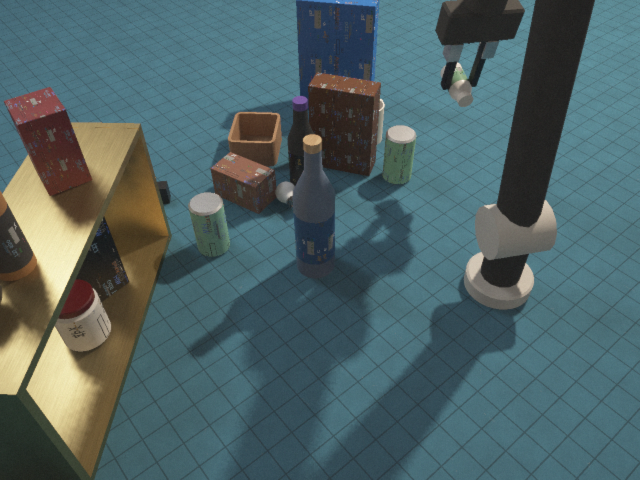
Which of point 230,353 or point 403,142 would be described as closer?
point 230,353

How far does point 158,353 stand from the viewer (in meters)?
1.009

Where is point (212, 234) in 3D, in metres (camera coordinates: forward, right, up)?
(1.119, -0.209, 0.011)

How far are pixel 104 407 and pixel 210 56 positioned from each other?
117.1 centimetres

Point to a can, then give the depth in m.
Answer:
[399, 154], 1.253 m

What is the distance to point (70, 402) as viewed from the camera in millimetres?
928

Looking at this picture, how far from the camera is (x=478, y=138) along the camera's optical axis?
56.69 inches

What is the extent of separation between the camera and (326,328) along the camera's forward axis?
104.1 centimetres

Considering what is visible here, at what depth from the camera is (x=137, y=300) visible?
42.25 inches

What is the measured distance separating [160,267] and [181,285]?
0.210 feet

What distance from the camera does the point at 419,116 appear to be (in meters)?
1.511

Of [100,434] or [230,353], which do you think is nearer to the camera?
[100,434]

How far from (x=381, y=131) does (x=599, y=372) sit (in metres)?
0.733

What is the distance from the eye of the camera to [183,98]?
5.207 ft

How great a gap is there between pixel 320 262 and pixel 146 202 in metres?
0.361

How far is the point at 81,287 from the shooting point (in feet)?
3.144

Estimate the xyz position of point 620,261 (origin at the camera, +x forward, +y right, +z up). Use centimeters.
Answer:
(114.6, 59.8, -4.3)
